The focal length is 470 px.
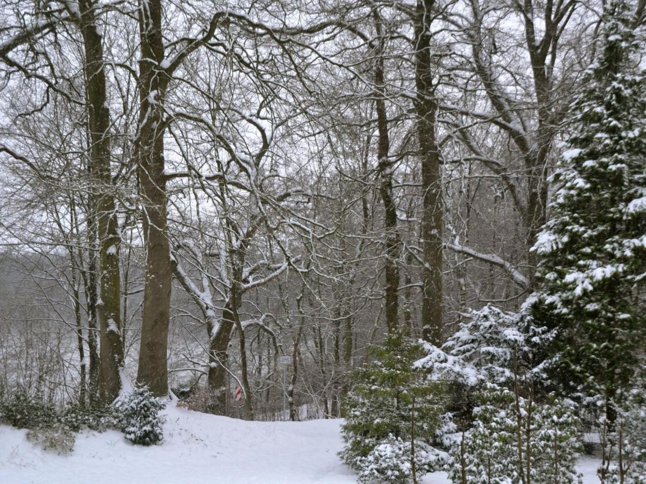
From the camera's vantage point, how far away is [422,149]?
33.2ft

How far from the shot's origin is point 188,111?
8086 mm

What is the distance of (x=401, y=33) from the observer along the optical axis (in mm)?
10430

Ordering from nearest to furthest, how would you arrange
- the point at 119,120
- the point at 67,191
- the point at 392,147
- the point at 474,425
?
the point at 474,425 < the point at 67,191 < the point at 119,120 < the point at 392,147

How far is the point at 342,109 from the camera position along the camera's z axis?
8531 mm

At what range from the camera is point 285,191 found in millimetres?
11789

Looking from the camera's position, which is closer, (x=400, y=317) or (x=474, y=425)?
(x=474, y=425)

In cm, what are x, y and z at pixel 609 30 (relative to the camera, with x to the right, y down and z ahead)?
(466, -345, 774)

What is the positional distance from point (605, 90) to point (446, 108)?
10.1 ft

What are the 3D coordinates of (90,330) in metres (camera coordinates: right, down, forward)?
(-7.18, 2.73, 14.65)

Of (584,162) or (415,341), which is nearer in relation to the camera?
(584,162)

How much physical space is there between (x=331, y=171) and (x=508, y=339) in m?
5.47

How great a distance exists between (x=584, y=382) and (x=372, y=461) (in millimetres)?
3453

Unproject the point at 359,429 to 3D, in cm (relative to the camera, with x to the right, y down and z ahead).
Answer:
(59, 298, 755)

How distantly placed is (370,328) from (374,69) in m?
12.3

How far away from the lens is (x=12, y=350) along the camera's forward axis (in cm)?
1494

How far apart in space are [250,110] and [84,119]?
12.2ft

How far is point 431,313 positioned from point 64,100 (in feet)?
27.0

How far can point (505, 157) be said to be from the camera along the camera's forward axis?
1164 centimetres

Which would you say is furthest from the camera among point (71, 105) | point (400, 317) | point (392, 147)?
point (400, 317)

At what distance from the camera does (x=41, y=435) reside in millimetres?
7070

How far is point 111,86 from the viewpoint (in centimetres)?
1274

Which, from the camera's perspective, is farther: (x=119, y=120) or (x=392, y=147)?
(x=392, y=147)
